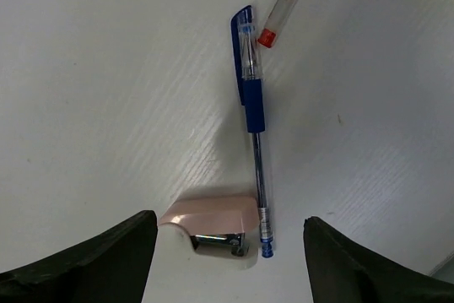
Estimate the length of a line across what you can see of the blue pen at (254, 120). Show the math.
True span ≈ 14.8 cm
Endpoints: (240, 10), (272, 255)
Span in pixels = √((272 − 240)² + (255 − 10)²) = 247 px
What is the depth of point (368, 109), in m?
0.182
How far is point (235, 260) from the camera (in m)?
0.230
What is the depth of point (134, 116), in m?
0.204
